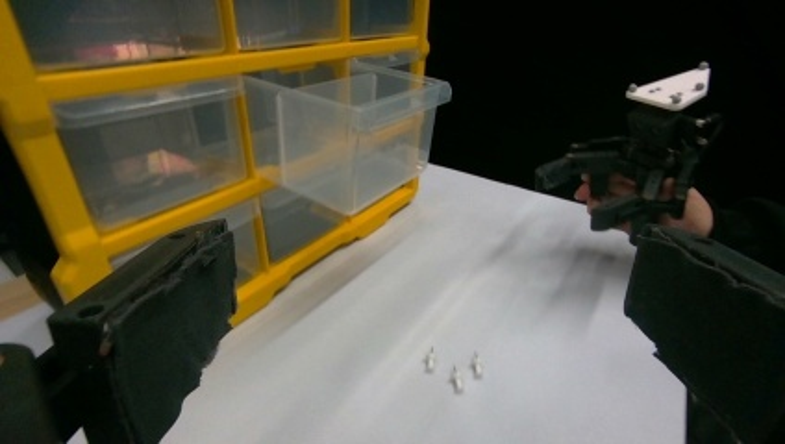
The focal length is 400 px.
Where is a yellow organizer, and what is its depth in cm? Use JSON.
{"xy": [143, 87], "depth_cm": 23.6}
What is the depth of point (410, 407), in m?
0.29
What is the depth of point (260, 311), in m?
0.37
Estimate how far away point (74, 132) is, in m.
0.22
